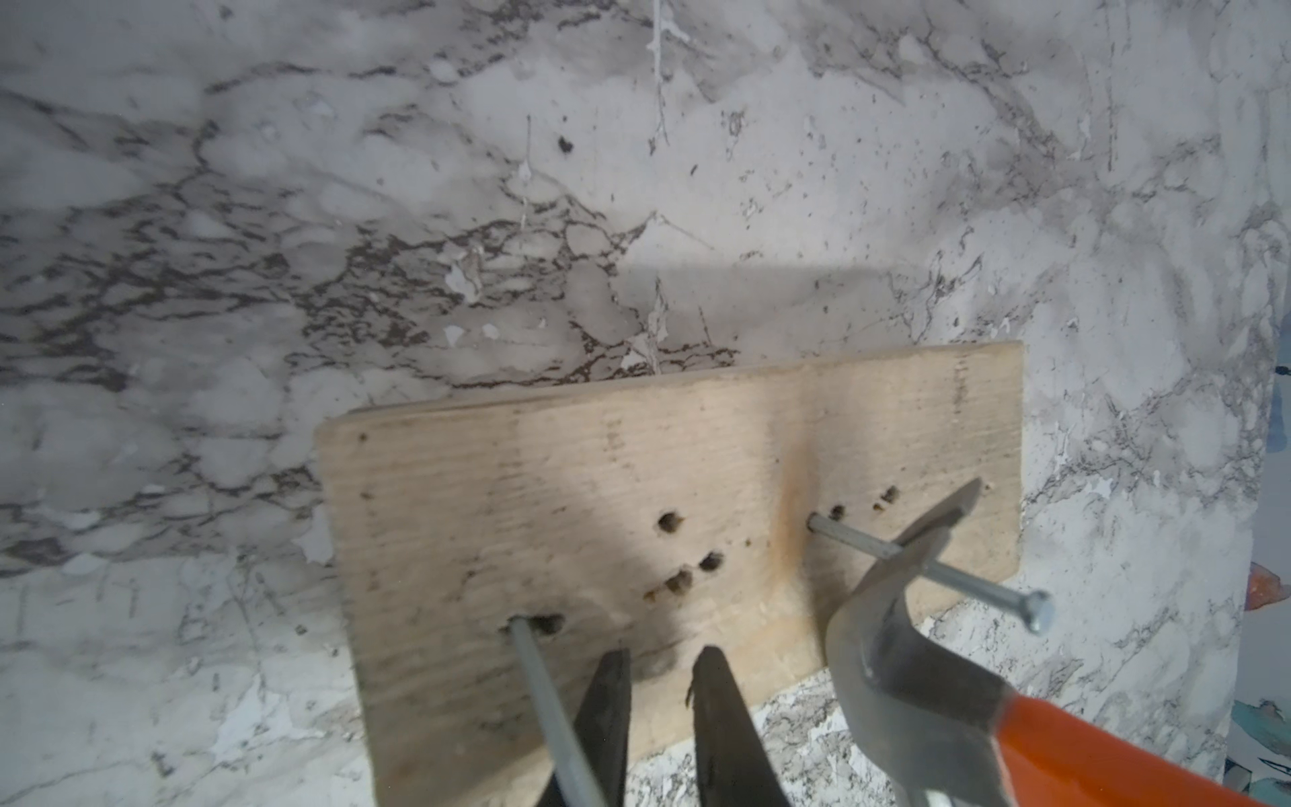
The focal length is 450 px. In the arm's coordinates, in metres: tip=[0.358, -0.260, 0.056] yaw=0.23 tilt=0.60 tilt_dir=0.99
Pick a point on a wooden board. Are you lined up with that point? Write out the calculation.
Wooden board: at (499, 502)
Spot straight below the gripper: (652, 667)
Offset right in the image ≈ -0.030 m
Offset up in the image ≈ 0.037 m
Image right, in the arm's axes = (cos(yaw), sin(yaw)) = (cos(0.23), sin(0.23)) = (0.974, 0.228)
Image up, in the arm's axes = (-sin(yaw), cos(yaw)) = (-0.228, 0.974)
Move = offset right × image right + offset up × image up = -0.030 × (0.974, 0.228) + 0.037 × (-0.228, 0.974) = (-0.038, 0.029) m
Target = tip + move = (0.358, -0.260) + (-0.038, 0.029) = (0.320, -0.231) m
Length of the move = √((-0.038)² + 0.029²) = 0.048 m
Lined up (within 0.02 m)? 0.048 ≥ 0.02, so no
